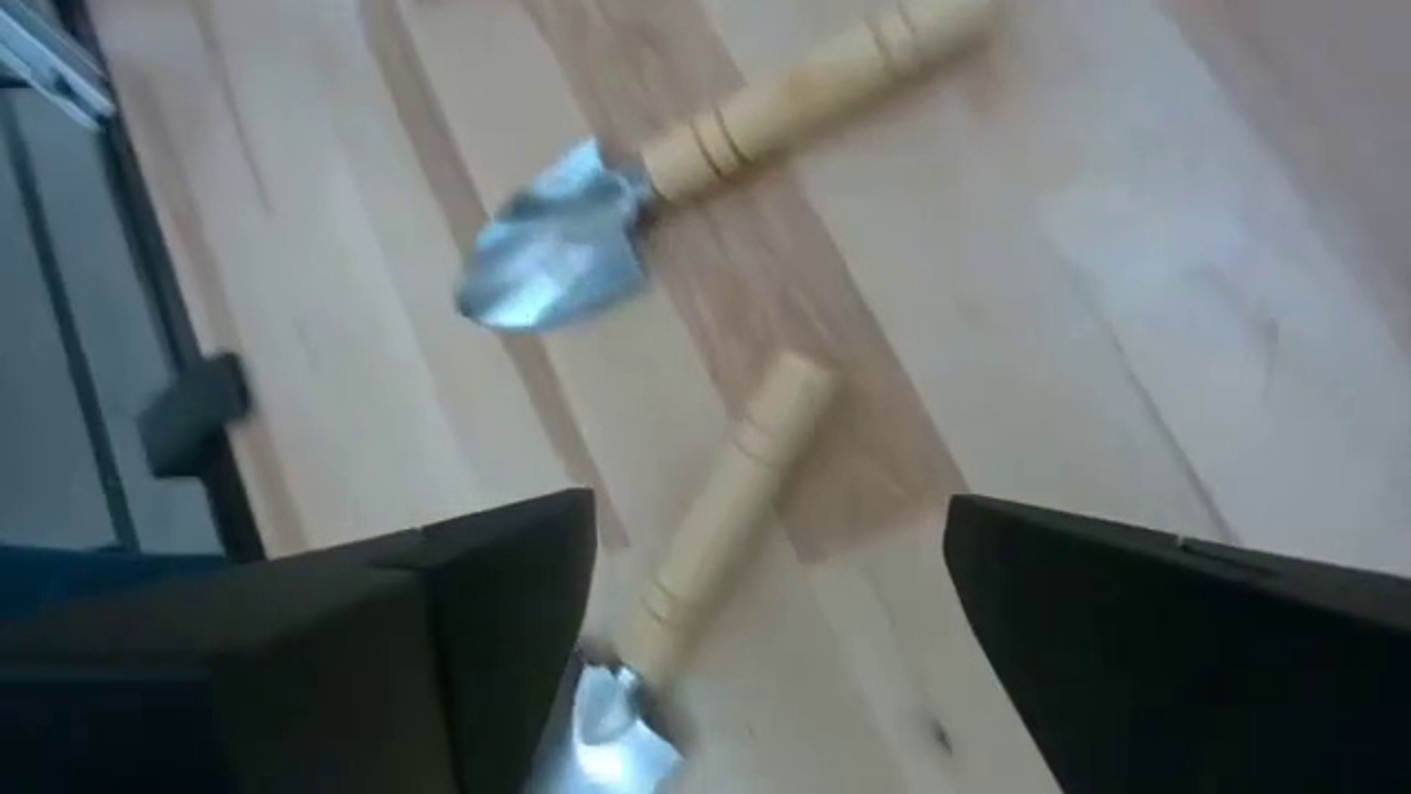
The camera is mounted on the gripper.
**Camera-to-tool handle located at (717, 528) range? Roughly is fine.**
approximately 19 centimetres

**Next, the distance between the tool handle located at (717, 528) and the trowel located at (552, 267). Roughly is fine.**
approximately 9 centimetres

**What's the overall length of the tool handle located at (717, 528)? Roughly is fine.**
approximately 9 centimetres

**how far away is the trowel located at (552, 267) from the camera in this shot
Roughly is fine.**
approximately 20 centimetres

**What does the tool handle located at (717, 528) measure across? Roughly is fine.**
approximately 2 centimetres

